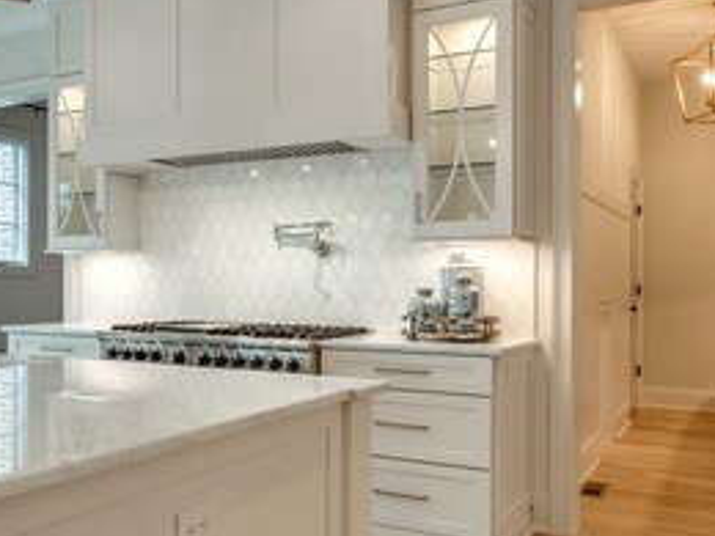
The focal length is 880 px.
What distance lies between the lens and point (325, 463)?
81.6 inches

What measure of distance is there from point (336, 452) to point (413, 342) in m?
1.60

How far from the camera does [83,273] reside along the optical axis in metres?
5.01

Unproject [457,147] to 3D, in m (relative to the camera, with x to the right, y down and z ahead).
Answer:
(0.41, -0.52, 3.77)

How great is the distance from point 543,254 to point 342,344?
97 cm

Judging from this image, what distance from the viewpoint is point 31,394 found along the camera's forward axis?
1865 mm

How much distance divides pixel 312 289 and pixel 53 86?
1.96 metres

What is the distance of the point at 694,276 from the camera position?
298 inches

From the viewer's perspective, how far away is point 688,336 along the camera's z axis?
7573 millimetres

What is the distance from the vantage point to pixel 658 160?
7717 mm

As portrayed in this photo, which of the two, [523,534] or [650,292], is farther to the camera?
[650,292]

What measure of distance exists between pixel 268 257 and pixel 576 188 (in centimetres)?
153

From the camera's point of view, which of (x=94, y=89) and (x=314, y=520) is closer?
(x=314, y=520)

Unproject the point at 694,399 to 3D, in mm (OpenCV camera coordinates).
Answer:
(2652, 1037, 7500)

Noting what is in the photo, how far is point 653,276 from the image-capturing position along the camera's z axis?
7701 millimetres

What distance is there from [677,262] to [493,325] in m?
4.34

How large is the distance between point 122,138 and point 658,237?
5.05 meters

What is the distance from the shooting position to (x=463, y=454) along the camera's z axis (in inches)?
138

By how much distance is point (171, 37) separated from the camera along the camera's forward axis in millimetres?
4130

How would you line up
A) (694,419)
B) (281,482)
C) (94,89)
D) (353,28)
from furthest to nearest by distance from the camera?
(694,419), (94,89), (353,28), (281,482)

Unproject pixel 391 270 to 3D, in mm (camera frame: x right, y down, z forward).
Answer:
(145, 6, 4162)

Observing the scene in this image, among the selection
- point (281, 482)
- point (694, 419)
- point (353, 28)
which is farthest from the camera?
point (694, 419)

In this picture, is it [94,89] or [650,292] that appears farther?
[650,292]
